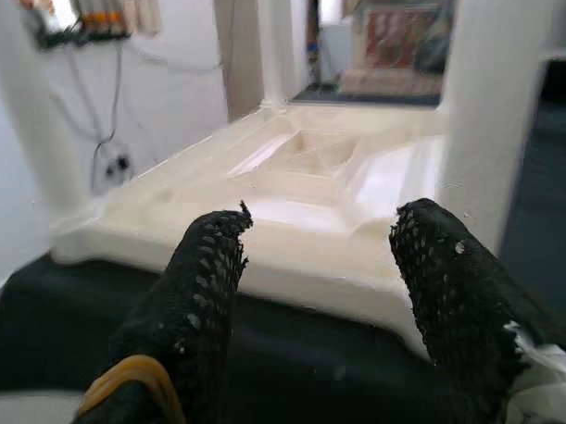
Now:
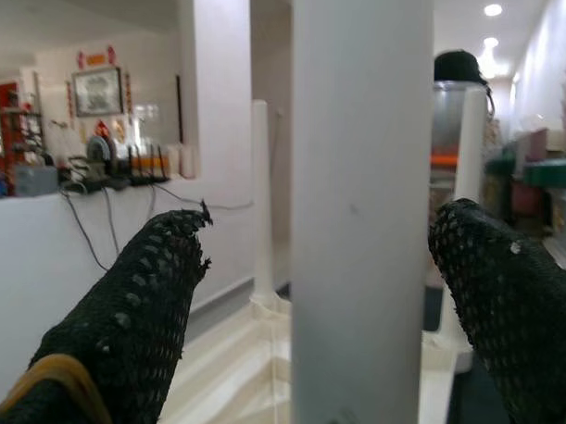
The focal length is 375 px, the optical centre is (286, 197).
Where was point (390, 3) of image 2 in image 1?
out of view
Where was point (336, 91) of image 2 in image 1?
out of view
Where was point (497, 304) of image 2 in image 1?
on the gripper
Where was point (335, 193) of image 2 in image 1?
out of view
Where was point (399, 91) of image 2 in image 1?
out of view
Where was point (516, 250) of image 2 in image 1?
on the gripper
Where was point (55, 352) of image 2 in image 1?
on the gripper
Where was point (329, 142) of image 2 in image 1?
out of view
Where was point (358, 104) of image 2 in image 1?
out of view
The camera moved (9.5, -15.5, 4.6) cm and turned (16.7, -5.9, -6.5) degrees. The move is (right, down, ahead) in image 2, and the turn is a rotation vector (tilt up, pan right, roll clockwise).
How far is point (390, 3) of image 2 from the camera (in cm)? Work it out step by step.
Same point in image 1: out of view, so can't triangulate
Depth by eye ~ 8.1 cm
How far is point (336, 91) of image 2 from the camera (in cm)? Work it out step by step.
Same point in image 1: out of view, so can't triangulate
Depth by eye ~ 8.3 cm
